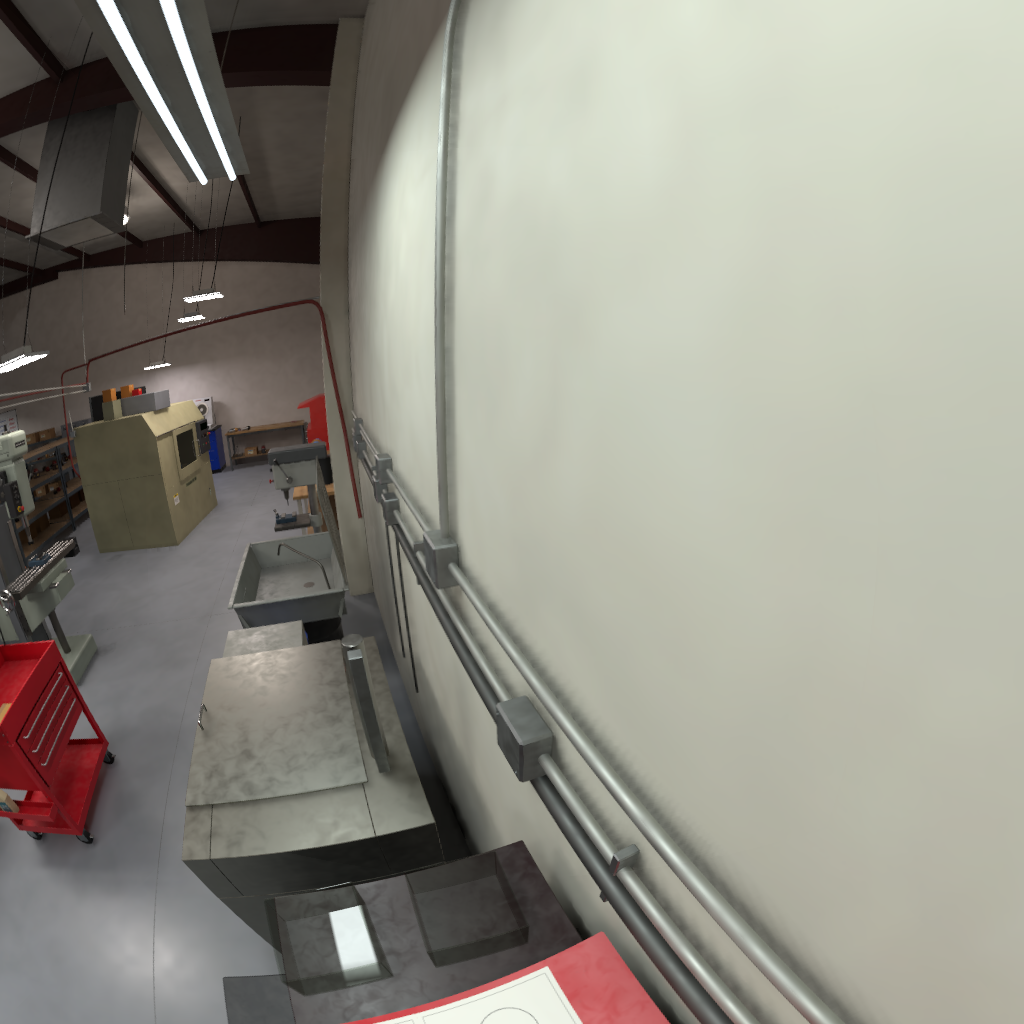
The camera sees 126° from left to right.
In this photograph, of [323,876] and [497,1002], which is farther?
[323,876]

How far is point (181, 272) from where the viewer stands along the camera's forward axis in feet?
26.149

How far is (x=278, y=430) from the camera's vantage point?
31.504 feet

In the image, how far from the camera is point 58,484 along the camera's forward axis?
7.587m

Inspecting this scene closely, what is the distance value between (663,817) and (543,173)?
0.779m

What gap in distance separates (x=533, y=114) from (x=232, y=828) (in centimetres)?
179.2

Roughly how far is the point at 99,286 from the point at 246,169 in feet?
36.314

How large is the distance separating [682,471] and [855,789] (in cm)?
28.4

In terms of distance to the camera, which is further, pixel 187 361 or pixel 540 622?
pixel 187 361

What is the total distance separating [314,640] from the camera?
9.158ft

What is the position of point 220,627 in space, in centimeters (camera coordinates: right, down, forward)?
(-269.4, 106.7, 363.5)

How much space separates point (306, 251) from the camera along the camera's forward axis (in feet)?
29.052

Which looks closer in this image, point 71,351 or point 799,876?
point 799,876

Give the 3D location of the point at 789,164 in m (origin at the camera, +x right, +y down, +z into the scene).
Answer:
(0.178, -0.222, 0.202)

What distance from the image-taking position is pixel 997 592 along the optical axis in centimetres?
13.9

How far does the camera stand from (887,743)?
19.8 centimetres

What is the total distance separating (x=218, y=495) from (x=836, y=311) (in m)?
9.343

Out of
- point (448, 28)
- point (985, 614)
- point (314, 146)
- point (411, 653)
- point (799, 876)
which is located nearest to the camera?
point (985, 614)

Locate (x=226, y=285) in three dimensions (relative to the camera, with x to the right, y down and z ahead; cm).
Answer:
(-667.2, -529.3, 857.0)

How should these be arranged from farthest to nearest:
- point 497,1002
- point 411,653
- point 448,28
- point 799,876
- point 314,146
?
point 314,146 → point 411,653 → point 448,28 → point 497,1002 → point 799,876

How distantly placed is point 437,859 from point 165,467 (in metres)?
6.191

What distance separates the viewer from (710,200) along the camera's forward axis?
0.271m

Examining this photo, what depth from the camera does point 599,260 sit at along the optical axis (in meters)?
0.415
